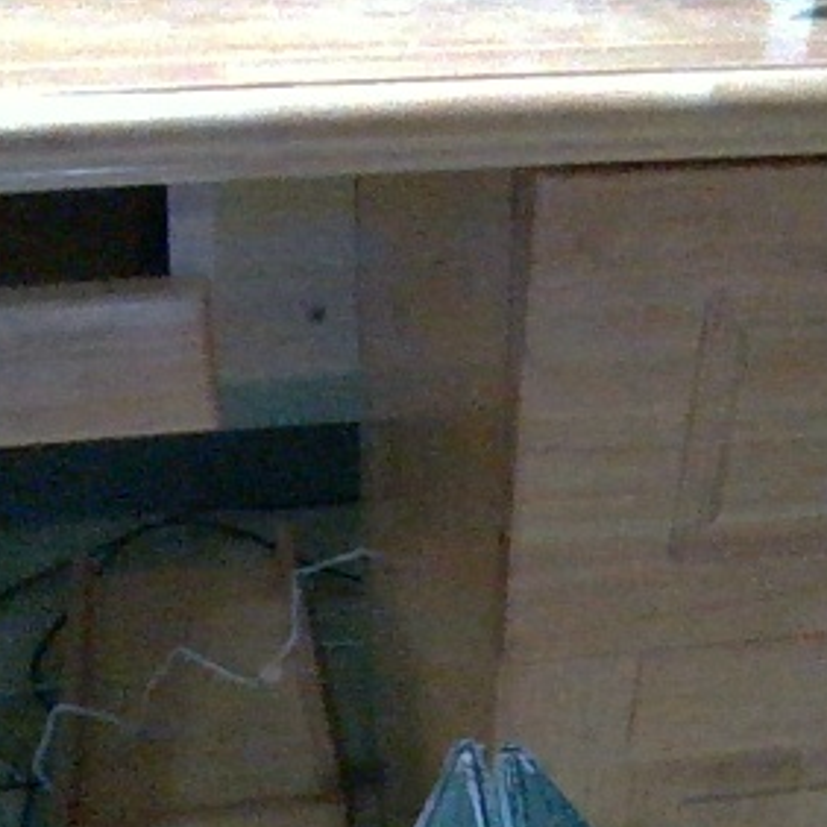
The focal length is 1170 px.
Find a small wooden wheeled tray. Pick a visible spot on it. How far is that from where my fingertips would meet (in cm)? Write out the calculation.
Where the fingertips would meet: pixel (476, 789), depth ≈ 10.0 cm
Small wooden wheeled tray: pixel (224, 790), depth ≈ 96.0 cm
Ahead = object depth - fingertip depth = 96.0 - 10.0 = 86.0 cm
Right of the fingertips ≈ -14.0 cm
Down from the fingertips ≈ 19.4 cm
Total distance = sqrt(ahead^2 + right^2 + down^2) = sqrt(86.0^2 + (-14.0)^2 + 19.4^2) = 89.3 cm
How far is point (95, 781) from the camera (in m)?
0.968
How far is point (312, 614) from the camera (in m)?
1.218
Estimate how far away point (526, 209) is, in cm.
36.4
